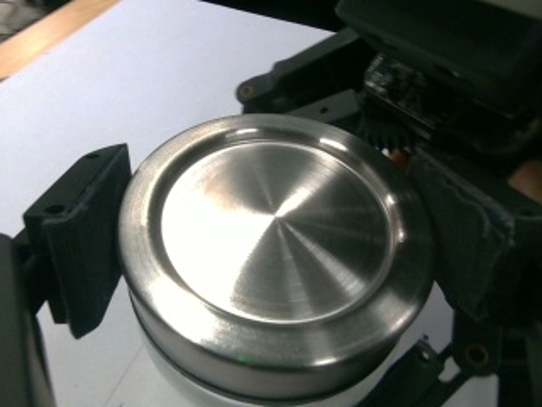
- Locate a steel lid with one point. If something is missing from the image, reply "missing".
- (271, 246)
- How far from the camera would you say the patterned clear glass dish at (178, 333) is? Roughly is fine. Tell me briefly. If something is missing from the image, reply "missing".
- missing
